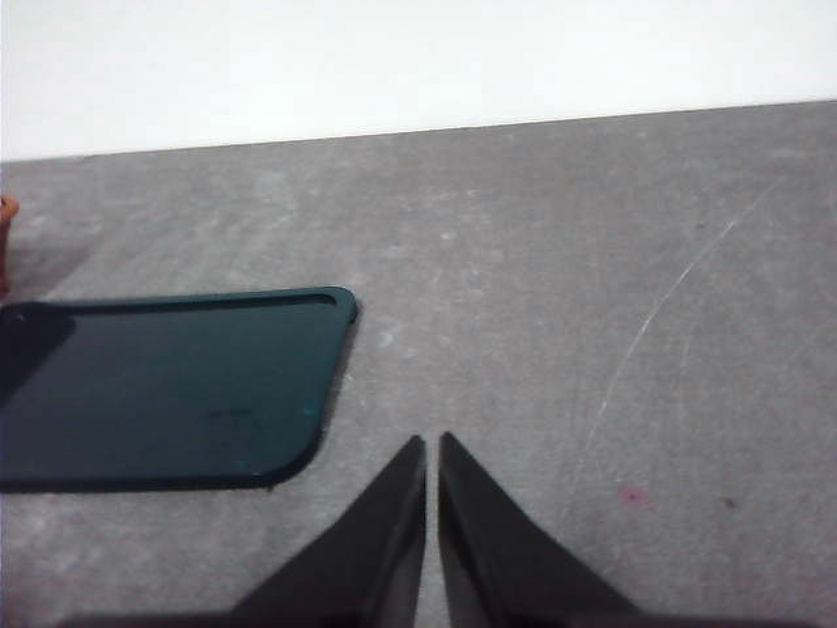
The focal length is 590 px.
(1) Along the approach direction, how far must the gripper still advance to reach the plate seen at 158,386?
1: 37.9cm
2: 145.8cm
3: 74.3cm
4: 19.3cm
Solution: 4
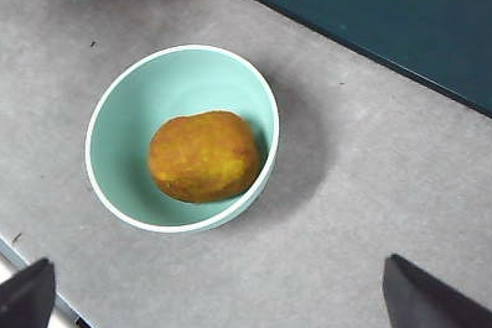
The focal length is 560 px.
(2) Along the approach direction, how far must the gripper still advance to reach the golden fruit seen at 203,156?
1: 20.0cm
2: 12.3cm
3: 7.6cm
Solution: 1
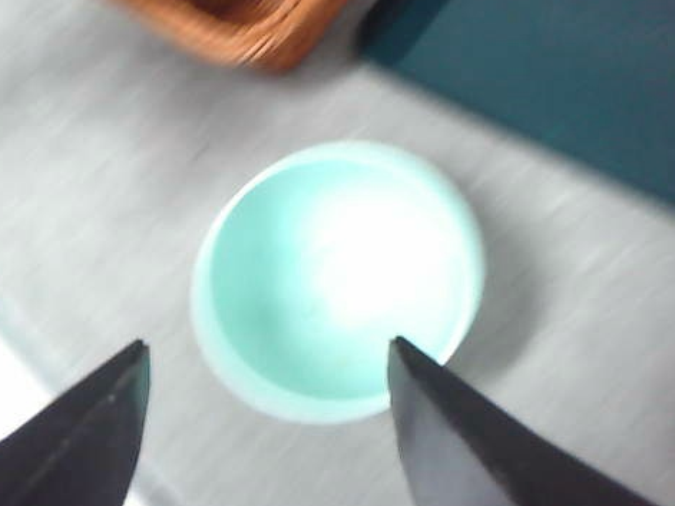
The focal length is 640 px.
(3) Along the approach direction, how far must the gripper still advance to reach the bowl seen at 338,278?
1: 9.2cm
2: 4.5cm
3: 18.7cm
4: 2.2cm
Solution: 3
